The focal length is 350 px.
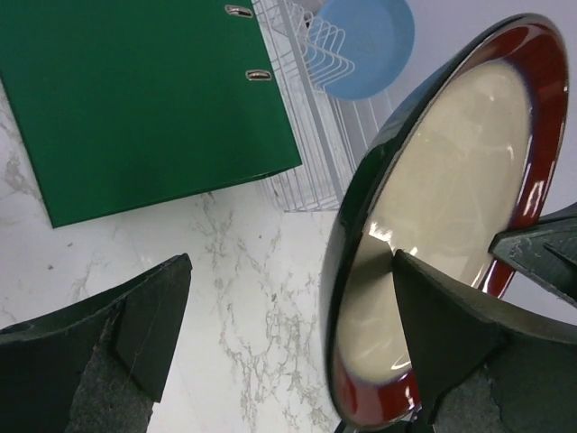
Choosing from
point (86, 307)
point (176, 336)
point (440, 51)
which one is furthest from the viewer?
point (440, 51)

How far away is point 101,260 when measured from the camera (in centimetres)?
30.3

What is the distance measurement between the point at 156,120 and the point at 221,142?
0.232 feet

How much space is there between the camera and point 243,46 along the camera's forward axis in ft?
1.379

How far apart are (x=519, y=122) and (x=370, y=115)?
60.3 centimetres

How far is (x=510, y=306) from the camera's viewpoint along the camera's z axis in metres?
0.089

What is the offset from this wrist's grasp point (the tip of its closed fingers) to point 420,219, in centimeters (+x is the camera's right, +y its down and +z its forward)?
(6.4, -1.8, 2.3)

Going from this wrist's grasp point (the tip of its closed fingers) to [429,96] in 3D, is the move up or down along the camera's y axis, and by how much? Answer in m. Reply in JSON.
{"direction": "up", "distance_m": 0.055}

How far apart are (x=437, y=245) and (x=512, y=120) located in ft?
0.261

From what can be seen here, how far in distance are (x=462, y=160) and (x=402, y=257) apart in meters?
0.078

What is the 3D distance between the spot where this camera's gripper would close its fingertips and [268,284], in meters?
0.328

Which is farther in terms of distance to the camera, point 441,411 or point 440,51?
point 440,51

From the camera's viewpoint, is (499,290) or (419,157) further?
(499,290)

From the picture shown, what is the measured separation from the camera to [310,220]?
584 mm

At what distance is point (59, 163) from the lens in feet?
0.934

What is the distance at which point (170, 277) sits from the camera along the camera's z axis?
0.413 ft

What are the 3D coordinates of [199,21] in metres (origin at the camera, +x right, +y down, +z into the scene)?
(-0.104, -0.217, 0.387)

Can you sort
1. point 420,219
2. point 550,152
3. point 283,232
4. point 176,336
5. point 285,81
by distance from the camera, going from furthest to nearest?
point 285,81
point 283,232
point 550,152
point 420,219
point 176,336

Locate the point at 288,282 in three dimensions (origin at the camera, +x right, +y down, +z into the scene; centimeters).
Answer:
(-0.8, 9.2, 50.1)

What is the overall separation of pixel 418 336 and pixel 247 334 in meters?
0.333

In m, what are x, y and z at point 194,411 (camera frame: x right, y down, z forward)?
(-0.097, 0.190, 0.343)

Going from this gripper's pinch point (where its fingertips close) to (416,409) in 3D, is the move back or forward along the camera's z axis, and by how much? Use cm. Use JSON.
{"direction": "forward", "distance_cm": 4.5}

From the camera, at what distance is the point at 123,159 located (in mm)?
317

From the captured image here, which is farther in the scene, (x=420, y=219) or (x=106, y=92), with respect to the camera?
(x=106, y=92)

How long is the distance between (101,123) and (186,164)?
3.26 inches

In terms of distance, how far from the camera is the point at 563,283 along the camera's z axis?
9.34 inches

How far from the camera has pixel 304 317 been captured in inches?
20.30
